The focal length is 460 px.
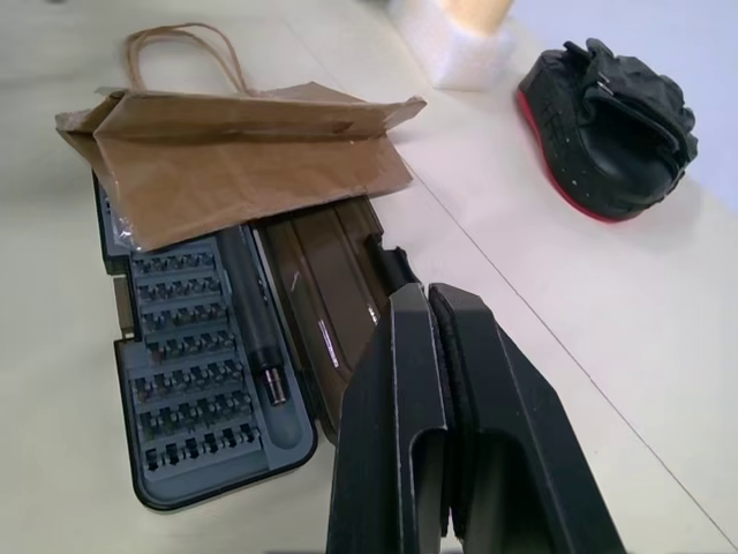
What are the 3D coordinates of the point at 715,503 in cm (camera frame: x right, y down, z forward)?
(23.5, 15.1, 30.0)

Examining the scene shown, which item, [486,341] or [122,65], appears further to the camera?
[122,65]

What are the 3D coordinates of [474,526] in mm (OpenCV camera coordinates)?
(16, 35, 63)

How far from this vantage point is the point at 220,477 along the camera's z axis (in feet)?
0.653

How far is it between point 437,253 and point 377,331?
282mm

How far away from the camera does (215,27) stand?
423 millimetres

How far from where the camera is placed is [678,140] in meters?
0.407

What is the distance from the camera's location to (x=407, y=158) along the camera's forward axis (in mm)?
412

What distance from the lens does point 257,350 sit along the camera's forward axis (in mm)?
234

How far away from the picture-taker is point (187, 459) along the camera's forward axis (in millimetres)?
196

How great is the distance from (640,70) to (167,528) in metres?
0.533

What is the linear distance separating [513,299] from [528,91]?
262 mm

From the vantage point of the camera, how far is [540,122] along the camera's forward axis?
1.522ft

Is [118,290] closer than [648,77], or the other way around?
[118,290]

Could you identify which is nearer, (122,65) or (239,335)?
(239,335)

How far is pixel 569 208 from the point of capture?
0.458 m

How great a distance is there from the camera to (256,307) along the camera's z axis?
24.8cm

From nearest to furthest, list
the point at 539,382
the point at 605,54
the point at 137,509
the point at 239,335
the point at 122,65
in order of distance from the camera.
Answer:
the point at 539,382 < the point at 137,509 < the point at 239,335 < the point at 122,65 < the point at 605,54

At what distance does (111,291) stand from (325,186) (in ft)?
0.484

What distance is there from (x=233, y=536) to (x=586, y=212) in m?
0.423

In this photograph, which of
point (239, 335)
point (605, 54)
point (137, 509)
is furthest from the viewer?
point (605, 54)

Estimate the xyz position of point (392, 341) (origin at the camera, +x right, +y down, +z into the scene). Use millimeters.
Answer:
(5, 10, 71)
